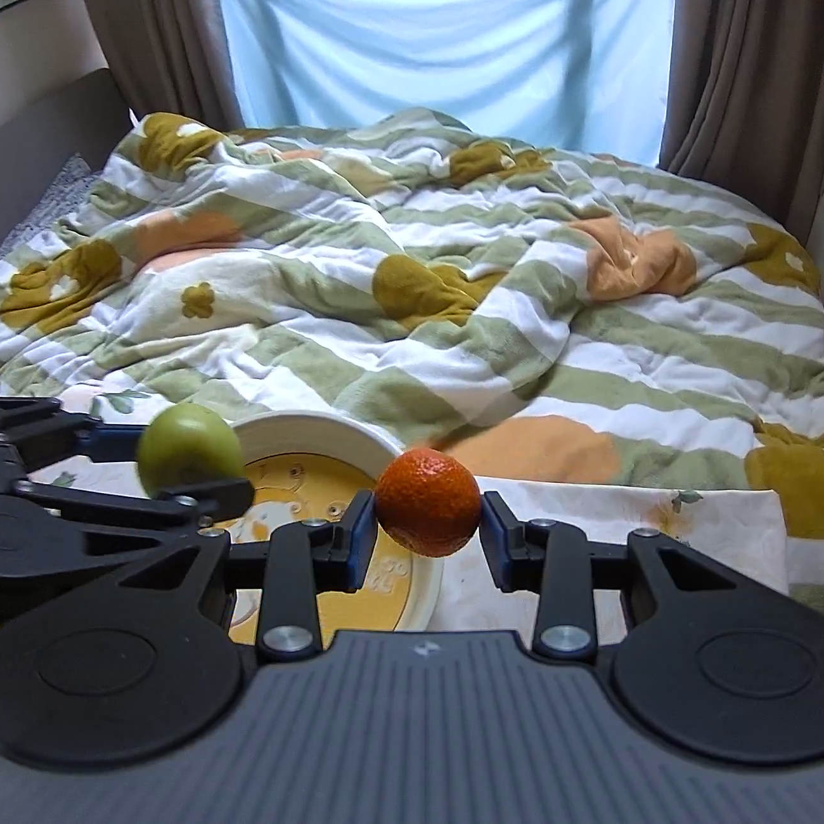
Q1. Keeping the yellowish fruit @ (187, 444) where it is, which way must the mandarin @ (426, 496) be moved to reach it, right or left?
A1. left

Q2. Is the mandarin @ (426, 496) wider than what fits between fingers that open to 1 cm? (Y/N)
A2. Y

